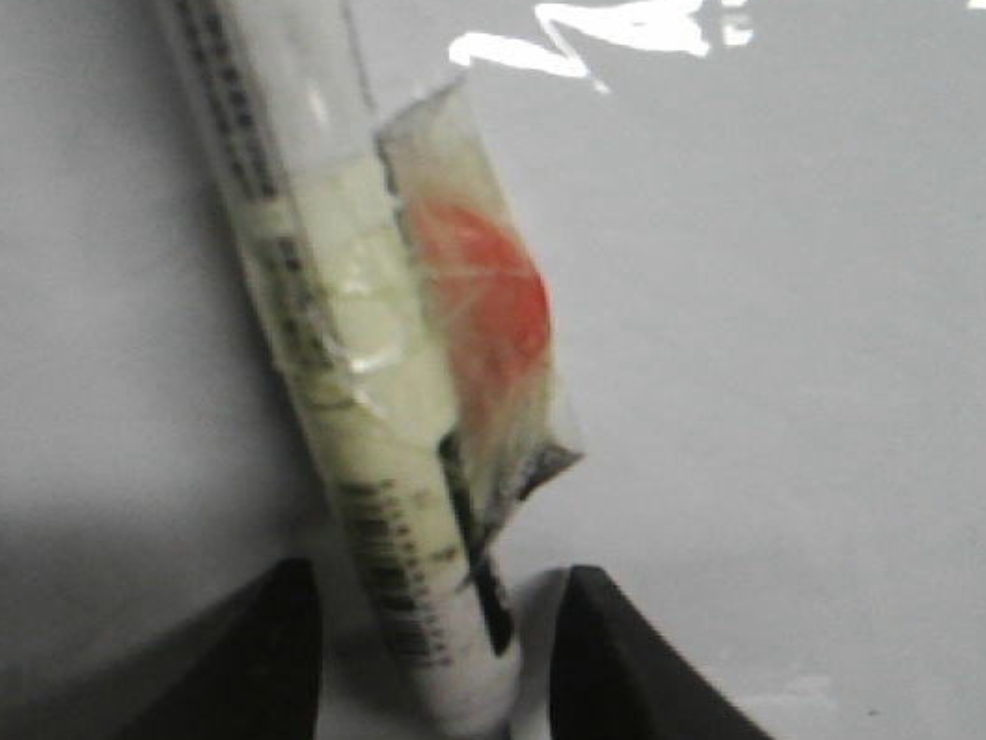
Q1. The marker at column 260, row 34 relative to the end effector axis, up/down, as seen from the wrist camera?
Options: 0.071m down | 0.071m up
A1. 0.071m up

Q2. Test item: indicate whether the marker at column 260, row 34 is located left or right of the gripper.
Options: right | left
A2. left

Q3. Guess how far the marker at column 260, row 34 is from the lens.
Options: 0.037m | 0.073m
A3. 0.073m

